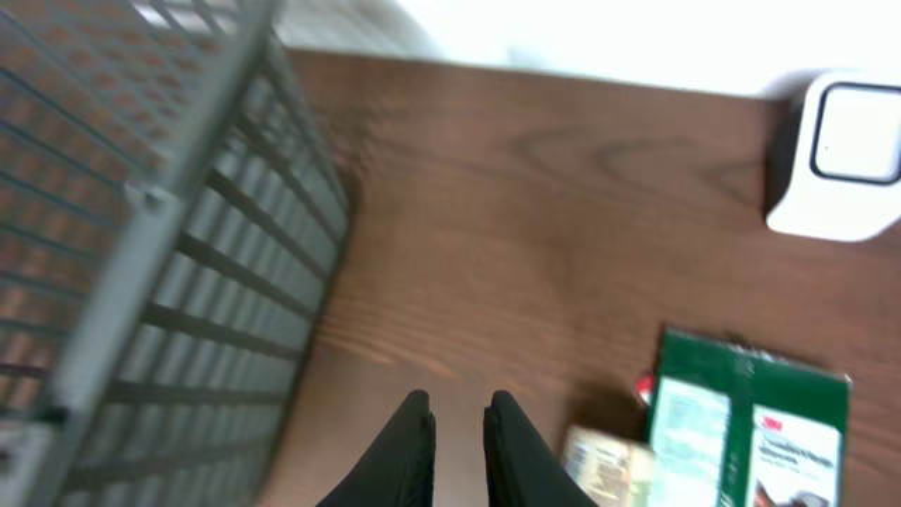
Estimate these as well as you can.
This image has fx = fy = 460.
[request] Gripper needs to face the grey slotted basket @ column 173, row 197. What's the shift across and up/down? No need to be exact.
[reply] Left by 0.12 metres, up by 0.01 metres
[request] How far left or right of the fingertips is the green packet @ column 749, row 409? No need to be exact.
[reply] Right by 0.23 metres
[request] How far off is the grey slotted basket @ column 173, row 197 from whoever took this picture? No need to be exact.
[reply] About 0.19 metres
